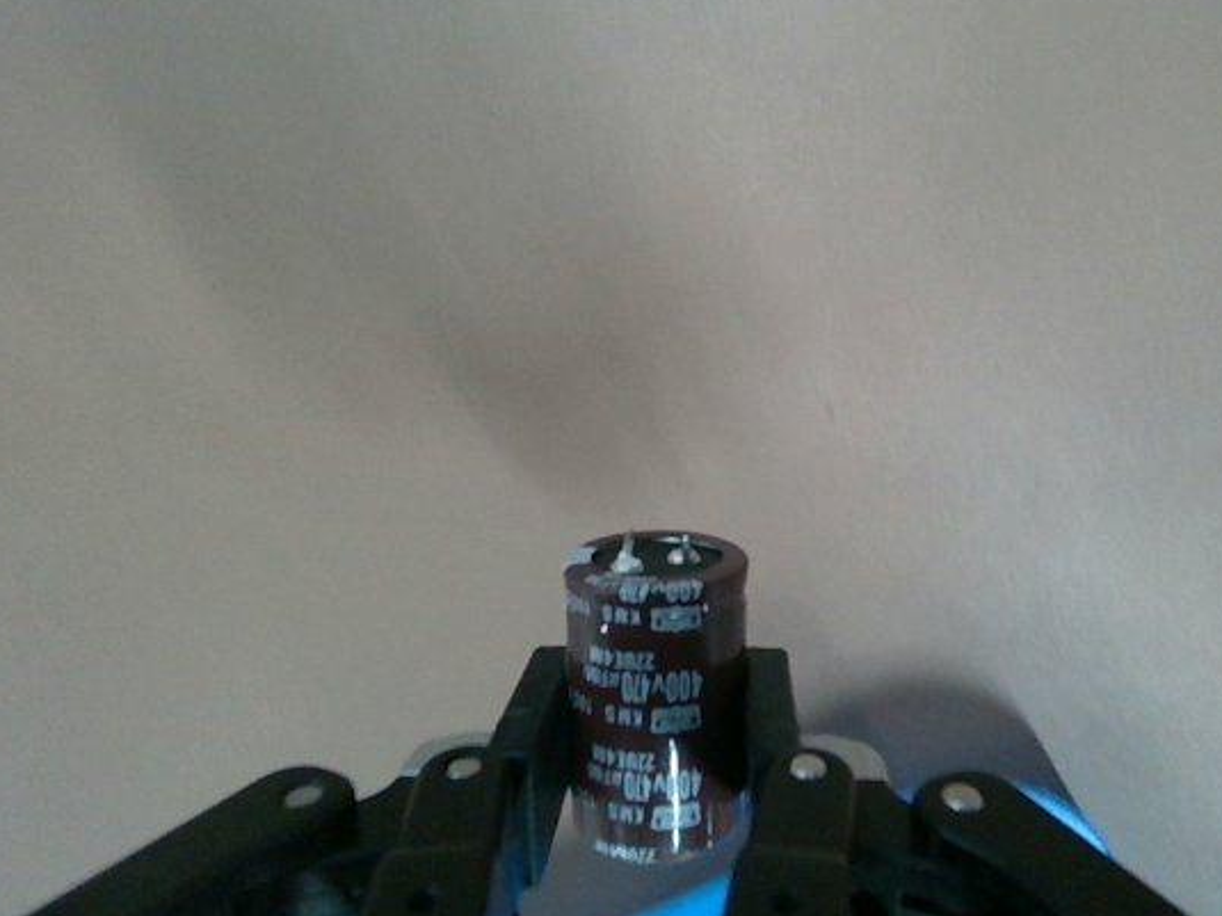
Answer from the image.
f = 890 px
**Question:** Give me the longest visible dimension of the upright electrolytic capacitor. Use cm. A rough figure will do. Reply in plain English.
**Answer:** Probably 5 centimeters.

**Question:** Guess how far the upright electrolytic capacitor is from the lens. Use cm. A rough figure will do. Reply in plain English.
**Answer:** Approximately 13 centimeters.

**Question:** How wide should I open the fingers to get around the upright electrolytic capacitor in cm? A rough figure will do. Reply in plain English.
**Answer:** Maybe 3 centimeters.

